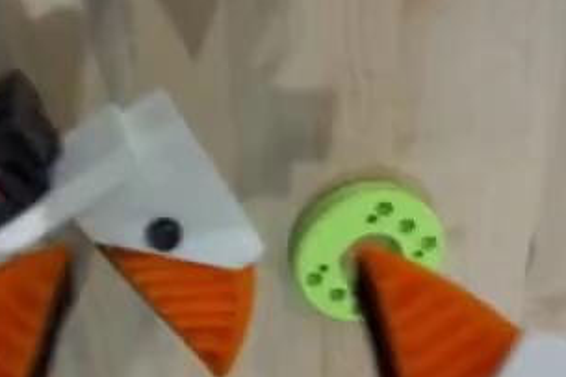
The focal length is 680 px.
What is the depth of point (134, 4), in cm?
33.5
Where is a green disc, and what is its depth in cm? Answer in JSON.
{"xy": [366, 212], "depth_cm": 38.0}
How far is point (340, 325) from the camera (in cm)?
44.0
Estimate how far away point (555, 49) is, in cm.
36.5
